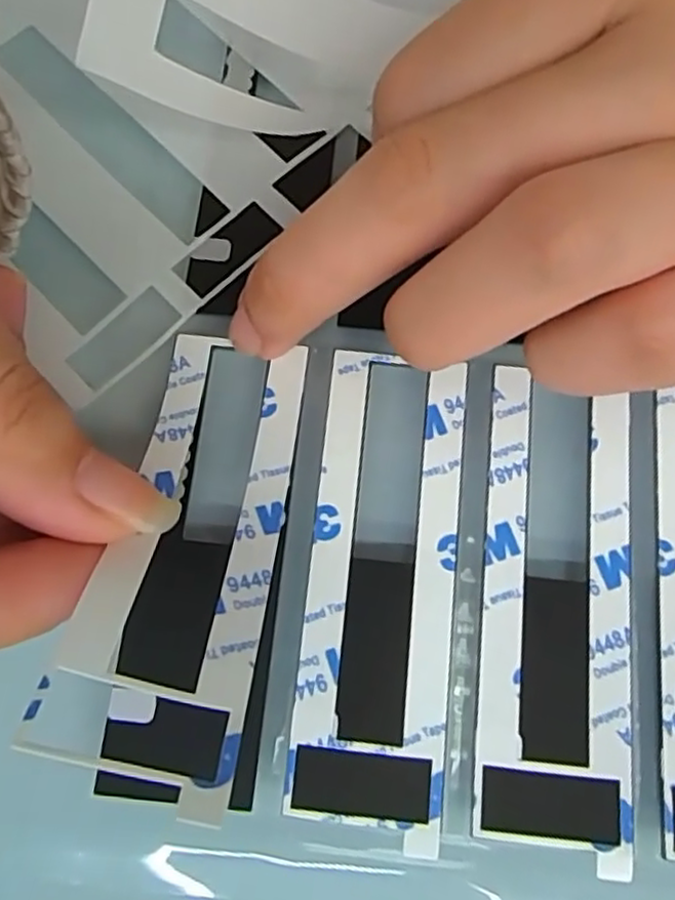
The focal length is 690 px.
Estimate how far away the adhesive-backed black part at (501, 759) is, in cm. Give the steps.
Opposite edges: (524, 370), (524, 842)
True span ≈ 8.7 cm
Apparent span = 842 − 370 = 472 px
Distance from the camera = focal length × true span ÷ apparent span = 690 × 8.7 ÷ 472 = 12.7 cm
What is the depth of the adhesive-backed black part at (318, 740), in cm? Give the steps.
Opposite edges: (395, 358), (361, 822)
True span ≈ 8.7 cm
Apparent span = √((395 − 361)² + (822 − 358)²) = 465 px
Distance from the camera = focal length × true span ÷ apparent span = 690 × 8.7 ÷ 465 = 12.9 cm
